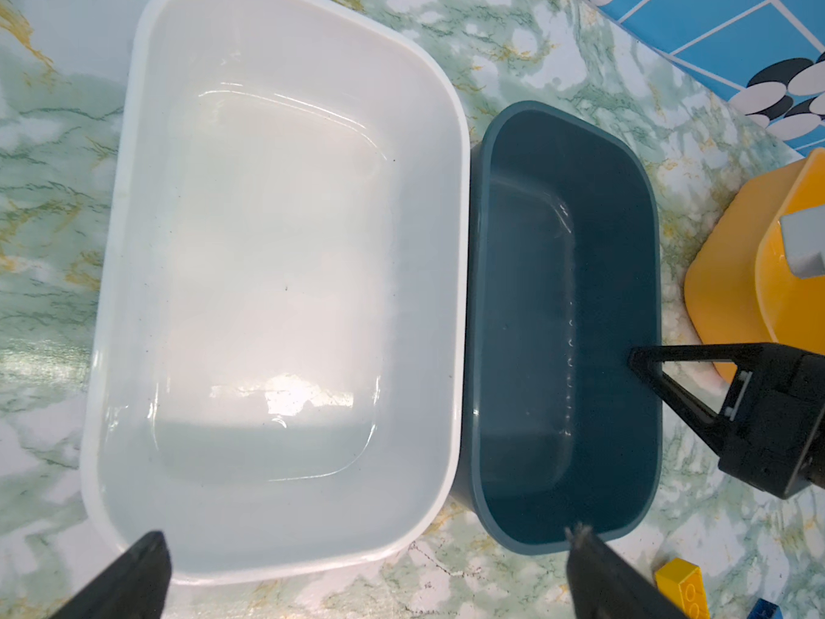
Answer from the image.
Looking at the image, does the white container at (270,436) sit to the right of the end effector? no
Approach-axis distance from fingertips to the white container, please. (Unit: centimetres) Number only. 12
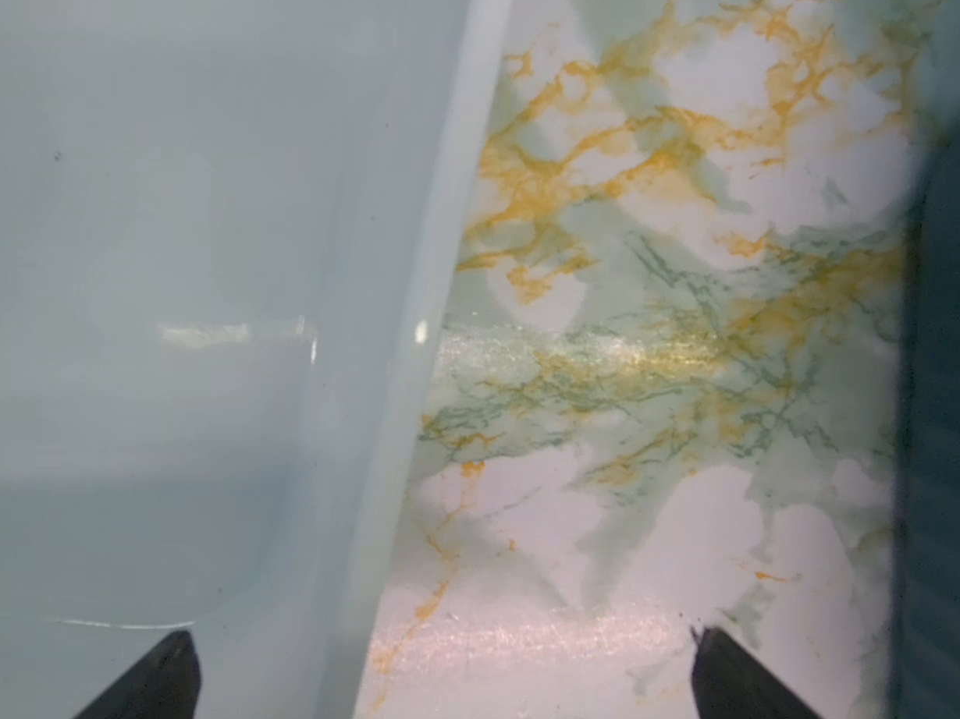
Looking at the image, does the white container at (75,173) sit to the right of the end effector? no
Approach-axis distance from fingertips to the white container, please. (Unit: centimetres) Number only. 6
